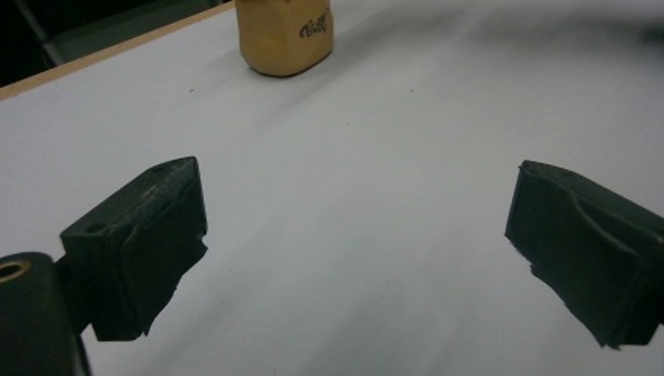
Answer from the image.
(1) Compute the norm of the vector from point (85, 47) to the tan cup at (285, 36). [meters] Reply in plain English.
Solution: Measured in 3D, the distance from point (85, 47) to the tan cup at (285, 36) is 1.562 meters.
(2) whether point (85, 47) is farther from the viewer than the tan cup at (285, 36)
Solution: Yep.
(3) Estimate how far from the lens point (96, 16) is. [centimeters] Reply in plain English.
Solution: From the lens, point (96, 16) is about 137.7 centimeters away.
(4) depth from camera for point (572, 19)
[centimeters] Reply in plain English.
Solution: Point (572, 19) appears at a camera distance of 32.3 centimeters.
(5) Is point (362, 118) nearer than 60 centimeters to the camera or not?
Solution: Yep.
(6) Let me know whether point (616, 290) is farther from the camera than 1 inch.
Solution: Yep.
